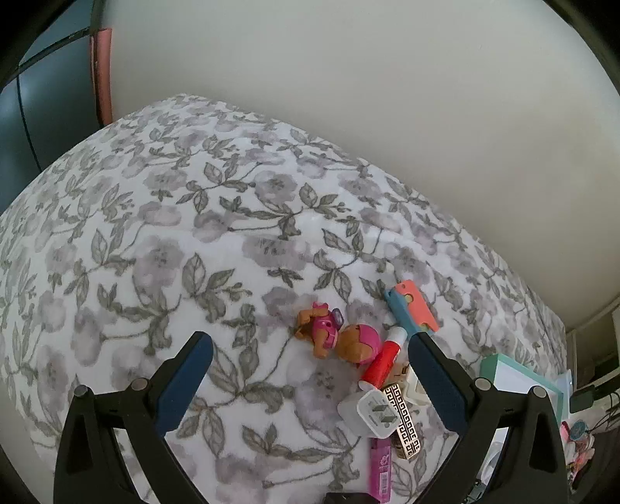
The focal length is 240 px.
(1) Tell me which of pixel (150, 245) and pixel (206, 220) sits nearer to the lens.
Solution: Pixel (150, 245).
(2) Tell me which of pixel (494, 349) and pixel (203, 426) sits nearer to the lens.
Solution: Pixel (203, 426).
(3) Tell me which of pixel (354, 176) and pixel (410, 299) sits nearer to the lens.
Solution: Pixel (410, 299).
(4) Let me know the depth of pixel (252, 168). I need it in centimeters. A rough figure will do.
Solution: 33 centimetres.
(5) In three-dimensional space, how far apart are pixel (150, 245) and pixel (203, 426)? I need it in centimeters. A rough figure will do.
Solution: 20 centimetres.
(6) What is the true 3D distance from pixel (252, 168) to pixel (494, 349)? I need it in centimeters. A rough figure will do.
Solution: 45 centimetres.
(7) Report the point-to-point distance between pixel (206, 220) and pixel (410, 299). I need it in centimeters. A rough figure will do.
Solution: 25 centimetres.
